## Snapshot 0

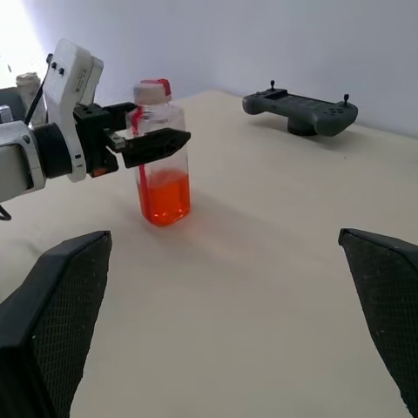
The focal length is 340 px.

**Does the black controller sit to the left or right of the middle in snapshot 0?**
right

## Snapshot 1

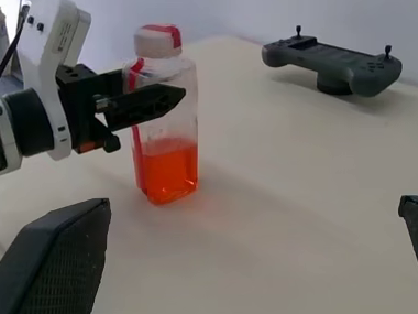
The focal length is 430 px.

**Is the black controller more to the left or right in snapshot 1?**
right

